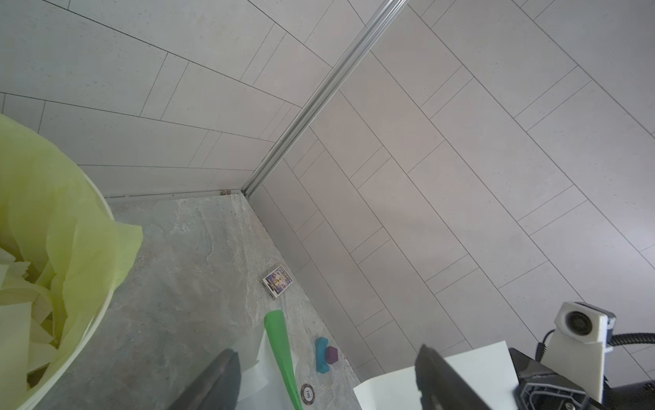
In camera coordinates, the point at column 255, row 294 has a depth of 65.8 centimeters.
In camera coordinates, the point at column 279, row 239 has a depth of 87.0 centimeters.
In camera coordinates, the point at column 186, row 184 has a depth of 69.4 centimeters.
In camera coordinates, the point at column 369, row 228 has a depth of 72.1 centimeters.
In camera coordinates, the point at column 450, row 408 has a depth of 6.8 centimeters.
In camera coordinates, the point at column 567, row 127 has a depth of 50.8 centimeters.
